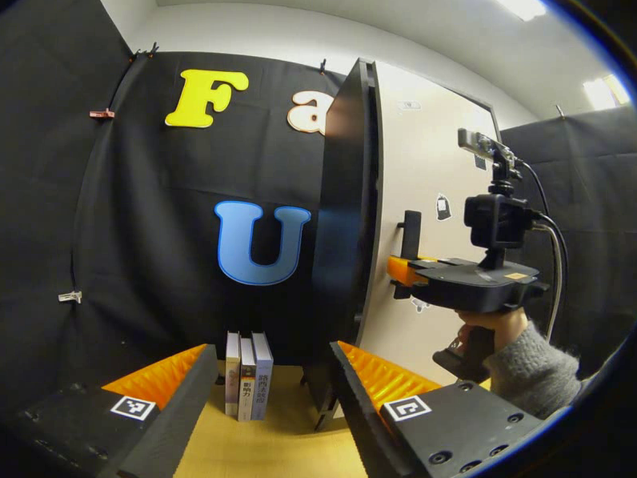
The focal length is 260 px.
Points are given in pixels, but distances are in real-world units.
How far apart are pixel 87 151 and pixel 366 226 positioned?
948 mm

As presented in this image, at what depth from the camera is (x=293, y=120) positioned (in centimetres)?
87.6

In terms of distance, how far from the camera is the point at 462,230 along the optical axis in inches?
18.70

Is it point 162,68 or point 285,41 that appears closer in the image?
point 162,68

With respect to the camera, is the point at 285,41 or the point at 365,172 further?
the point at 285,41

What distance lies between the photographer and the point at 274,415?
1.766ft

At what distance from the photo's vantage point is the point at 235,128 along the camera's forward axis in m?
0.805

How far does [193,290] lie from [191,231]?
0.223 meters

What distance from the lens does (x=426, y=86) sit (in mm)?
463

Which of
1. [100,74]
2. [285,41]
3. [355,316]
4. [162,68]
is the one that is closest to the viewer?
[355,316]

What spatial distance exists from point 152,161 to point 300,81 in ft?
2.348

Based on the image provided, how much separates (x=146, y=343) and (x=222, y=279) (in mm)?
411

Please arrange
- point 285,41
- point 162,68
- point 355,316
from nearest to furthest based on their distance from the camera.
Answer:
1. point 355,316
2. point 162,68
3. point 285,41

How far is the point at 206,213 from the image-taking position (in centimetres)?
77.1

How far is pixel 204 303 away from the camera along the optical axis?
0.770m

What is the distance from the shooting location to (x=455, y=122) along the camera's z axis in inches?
18.74

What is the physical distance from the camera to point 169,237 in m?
0.729

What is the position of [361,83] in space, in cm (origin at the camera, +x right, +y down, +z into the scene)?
(10.6, -35.7, 43.5)

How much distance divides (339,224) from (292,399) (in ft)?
1.964

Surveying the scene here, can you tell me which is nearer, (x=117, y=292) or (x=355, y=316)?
(x=355, y=316)

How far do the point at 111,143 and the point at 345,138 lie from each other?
0.815 m

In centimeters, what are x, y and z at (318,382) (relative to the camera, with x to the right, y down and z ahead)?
(1.6, 37.9, 51.3)

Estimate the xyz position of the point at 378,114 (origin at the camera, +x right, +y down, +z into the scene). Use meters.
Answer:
(0.126, -0.263, 0.428)
